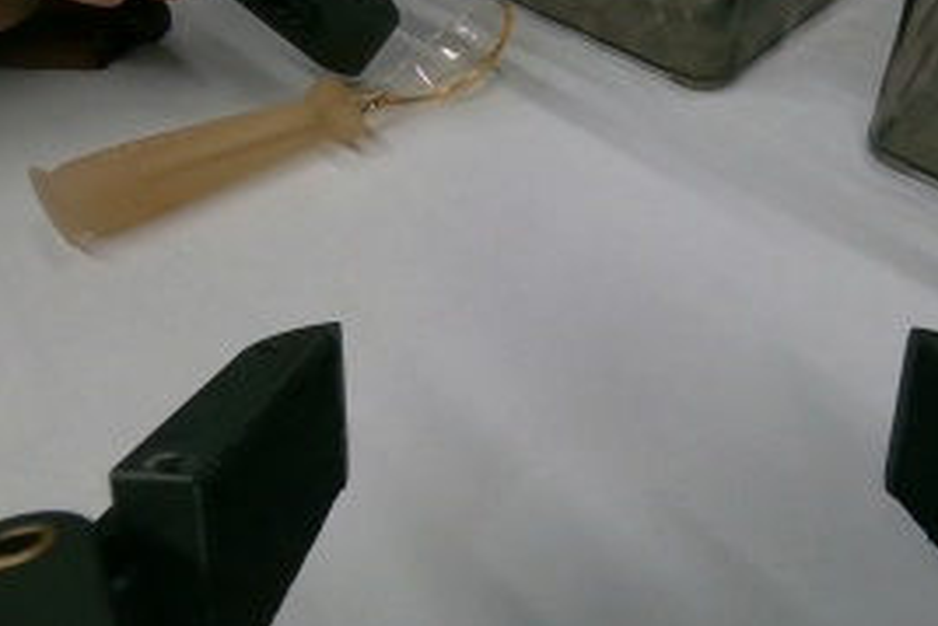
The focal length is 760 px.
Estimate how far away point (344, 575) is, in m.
0.130
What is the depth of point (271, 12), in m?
0.200
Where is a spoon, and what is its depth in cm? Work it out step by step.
Pixel: (131, 180)
Opposite edges: (47, 212), (501, 48)
Size in the image = sqrt((501 - 47)^2 + (212 - 48)^2) = 483 px
Physical size ≈ 12.7 cm
Depth = focal length * physical size / size in the image = 760 * 12.7 / 483 = 20.0 cm
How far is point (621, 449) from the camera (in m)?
0.141
